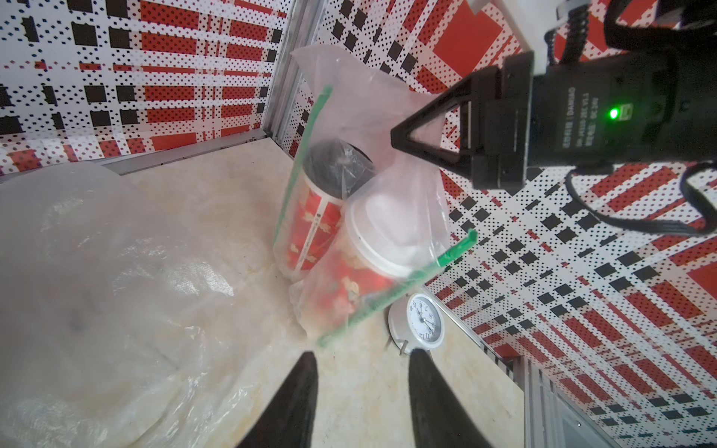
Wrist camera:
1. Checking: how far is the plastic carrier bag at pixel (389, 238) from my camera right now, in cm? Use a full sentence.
The plastic carrier bag at pixel (389, 238) has a depth from the camera of 20.8 cm.
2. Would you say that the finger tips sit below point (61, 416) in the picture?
No.
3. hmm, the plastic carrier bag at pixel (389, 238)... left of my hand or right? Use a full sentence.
The side of the gripper that the plastic carrier bag at pixel (389, 238) is on is the right.
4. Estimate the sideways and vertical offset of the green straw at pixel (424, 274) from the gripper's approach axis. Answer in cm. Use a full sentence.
The gripper should go 5.3 cm to the right and 4.7 cm down.
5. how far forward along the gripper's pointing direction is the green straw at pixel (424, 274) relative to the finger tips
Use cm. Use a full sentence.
Ignoring sideways offset, the green straw at pixel (424, 274) is ahead of the fingertips along the approach axis by 11.1 cm.
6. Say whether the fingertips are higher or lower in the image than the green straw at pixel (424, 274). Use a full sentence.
The fingertips are lower in the image.
